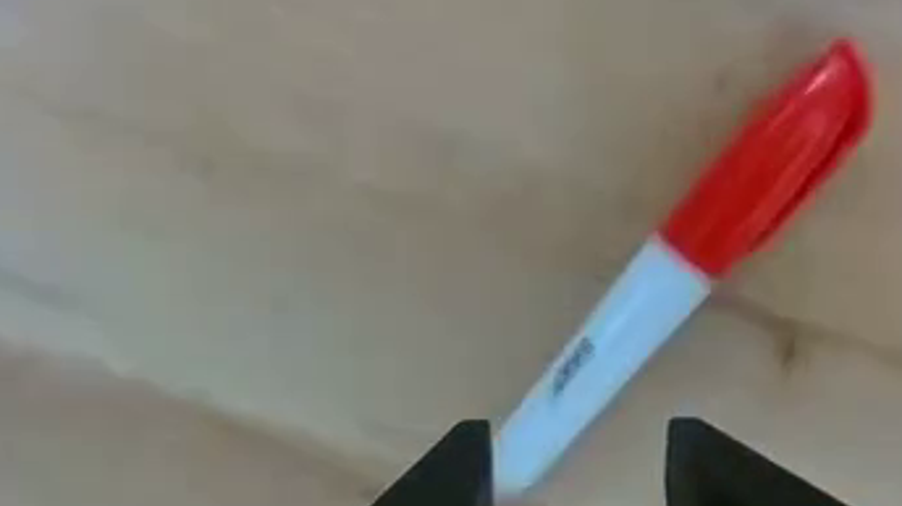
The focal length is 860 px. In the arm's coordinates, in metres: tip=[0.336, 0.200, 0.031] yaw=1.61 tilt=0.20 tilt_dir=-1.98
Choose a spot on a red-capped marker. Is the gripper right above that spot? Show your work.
Red-capped marker: pixel (690, 255)
Spot straight below the gripper: (614, 397)
Error right in the picture ~ 0.011 m
Error up in the picture ~ 0.023 m
Picture right, in the arm's axes = (cos(yaw), sin(yaw)) = (cos(1.61), sin(1.61)) = (-0.039, 0.999)
Picture up, in the arm's axes = (-sin(yaw), cos(yaw)) = (-0.999, -0.039)
Move = error right * picture right + error up * picture up = 0.011 * (-0.039, 0.999) + 0.023 * (-0.999, -0.039) = (-0.023, 0.010) m
Goal = tip + move = (0.336, 0.200) + (-0.023, 0.010) = (0.313, 0.210) m
Distance to move = sqrt((-0.023)**2 + 0.010**2) = 0.025 m
Lined up (within 0.02 m)? 0.025 >= 0.02, so no
